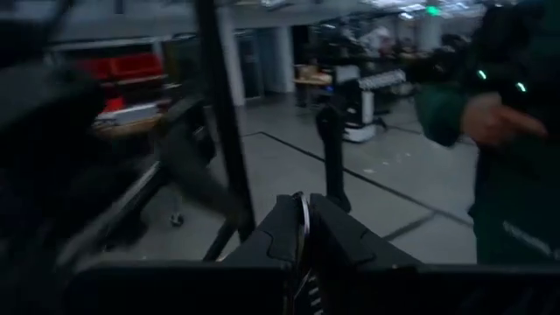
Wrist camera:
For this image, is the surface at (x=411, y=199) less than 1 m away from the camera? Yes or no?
no
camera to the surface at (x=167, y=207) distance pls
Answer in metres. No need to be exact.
3.0
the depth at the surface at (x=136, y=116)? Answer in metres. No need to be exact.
2.4
